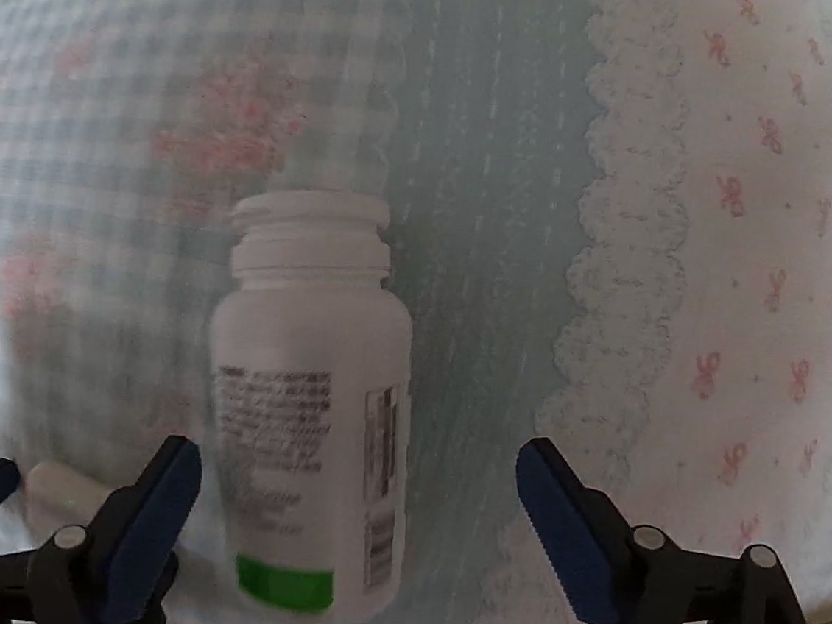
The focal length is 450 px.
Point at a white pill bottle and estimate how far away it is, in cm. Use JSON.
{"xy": [315, 410], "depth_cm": 8.5}
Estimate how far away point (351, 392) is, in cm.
8.6
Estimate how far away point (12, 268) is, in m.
0.142
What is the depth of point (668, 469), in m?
0.107
